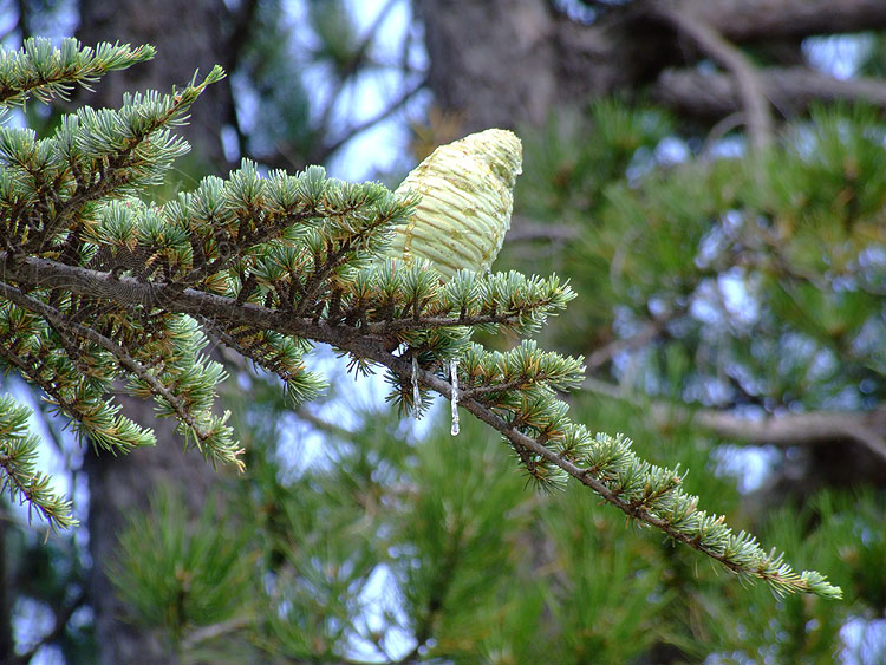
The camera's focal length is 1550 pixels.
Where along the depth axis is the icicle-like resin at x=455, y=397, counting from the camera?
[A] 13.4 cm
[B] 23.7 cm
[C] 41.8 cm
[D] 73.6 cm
[D]

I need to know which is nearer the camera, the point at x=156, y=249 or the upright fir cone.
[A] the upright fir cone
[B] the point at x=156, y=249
[B]

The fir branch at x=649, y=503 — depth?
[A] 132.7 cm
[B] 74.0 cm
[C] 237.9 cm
[B]

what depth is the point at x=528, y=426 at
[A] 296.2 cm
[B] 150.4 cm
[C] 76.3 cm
[C]

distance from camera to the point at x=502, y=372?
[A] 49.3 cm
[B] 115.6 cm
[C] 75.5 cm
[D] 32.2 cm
[C]

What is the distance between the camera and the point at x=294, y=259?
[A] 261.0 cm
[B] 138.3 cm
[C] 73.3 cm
[C]

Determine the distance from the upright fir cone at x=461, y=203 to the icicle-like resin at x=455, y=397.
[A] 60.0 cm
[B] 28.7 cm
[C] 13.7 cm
[C]

